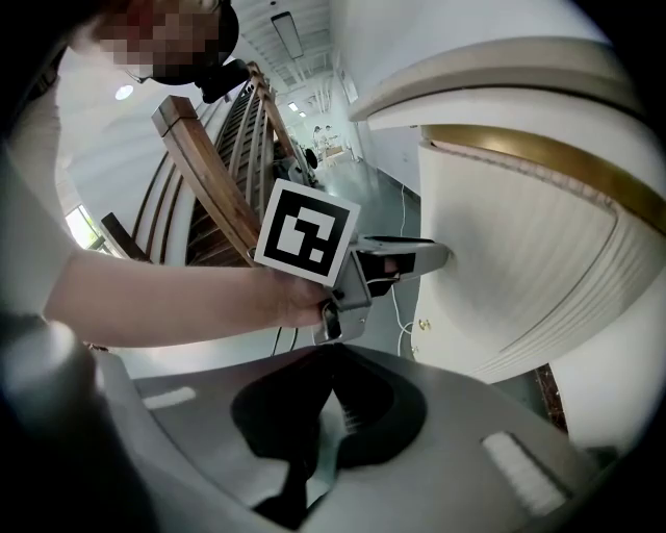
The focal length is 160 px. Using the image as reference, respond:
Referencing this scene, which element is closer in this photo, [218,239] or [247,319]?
[247,319]

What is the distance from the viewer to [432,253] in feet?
0.48

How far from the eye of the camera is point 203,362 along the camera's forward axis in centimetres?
95.9

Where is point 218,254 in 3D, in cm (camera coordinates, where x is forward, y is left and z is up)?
(135.5, 114.3, 13.1)

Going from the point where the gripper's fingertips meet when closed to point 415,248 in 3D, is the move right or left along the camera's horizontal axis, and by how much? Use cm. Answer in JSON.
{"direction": "right", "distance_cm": 8.5}

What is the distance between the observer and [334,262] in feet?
0.38

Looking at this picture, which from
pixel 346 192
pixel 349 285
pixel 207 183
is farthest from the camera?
pixel 346 192

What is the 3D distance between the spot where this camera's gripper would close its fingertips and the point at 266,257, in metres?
0.07

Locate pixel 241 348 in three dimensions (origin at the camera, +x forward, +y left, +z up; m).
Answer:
(0.941, 0.639, -0.561)

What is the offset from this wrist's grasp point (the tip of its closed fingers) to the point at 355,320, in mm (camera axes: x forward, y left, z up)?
(53, -30, -2)

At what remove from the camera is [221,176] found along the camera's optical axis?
24.85 inches

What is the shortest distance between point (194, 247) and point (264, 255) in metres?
2.22

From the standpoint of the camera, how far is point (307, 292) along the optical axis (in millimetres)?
139

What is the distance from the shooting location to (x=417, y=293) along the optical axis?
2.570 ft

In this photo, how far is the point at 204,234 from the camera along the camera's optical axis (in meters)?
1.52

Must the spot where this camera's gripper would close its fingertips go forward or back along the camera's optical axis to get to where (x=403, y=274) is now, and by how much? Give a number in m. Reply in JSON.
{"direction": "forward", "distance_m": 0.039}

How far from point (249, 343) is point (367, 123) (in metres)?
3.04

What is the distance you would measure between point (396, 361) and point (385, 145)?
7.418 ft

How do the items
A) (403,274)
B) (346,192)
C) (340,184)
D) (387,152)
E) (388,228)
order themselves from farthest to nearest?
(340,184), (346,192), (387,152), (388,228), (403,274)

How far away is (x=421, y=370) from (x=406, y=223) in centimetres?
136.2

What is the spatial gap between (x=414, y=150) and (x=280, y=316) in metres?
1.53

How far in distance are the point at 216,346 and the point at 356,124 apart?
13.221 ft

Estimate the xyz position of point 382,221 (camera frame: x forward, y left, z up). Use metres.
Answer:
(1.361, -0.441, 0.422)

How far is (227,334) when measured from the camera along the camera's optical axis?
0.12m

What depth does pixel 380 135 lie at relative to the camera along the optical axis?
162.4cm

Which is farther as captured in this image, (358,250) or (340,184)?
(340,184)
